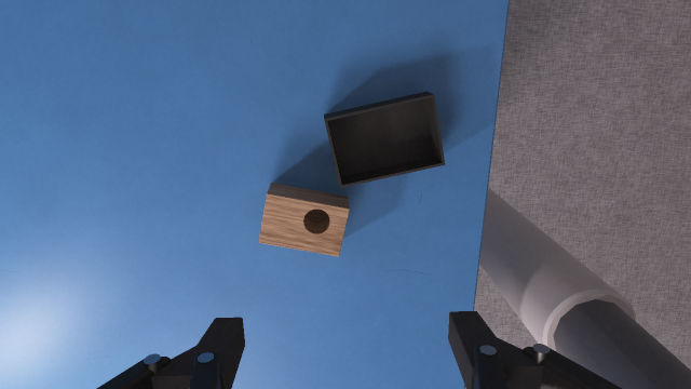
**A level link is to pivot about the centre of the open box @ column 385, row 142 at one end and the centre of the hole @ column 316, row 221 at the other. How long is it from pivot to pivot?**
8.5 cm

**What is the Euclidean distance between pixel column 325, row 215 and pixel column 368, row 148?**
6.9 cm

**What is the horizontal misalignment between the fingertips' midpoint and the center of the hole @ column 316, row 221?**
4.4 cm

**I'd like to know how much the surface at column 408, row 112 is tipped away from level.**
0 deg

